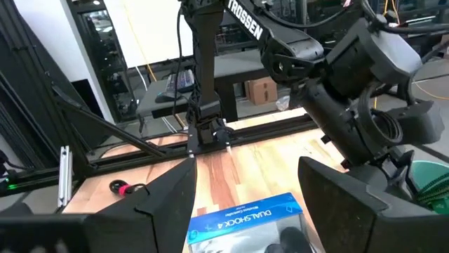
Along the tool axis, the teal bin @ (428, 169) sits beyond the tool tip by 8 inches.
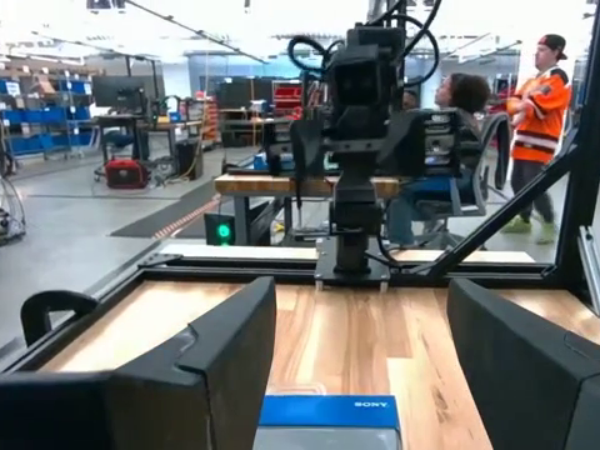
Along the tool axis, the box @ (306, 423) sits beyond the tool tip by 6 inches.
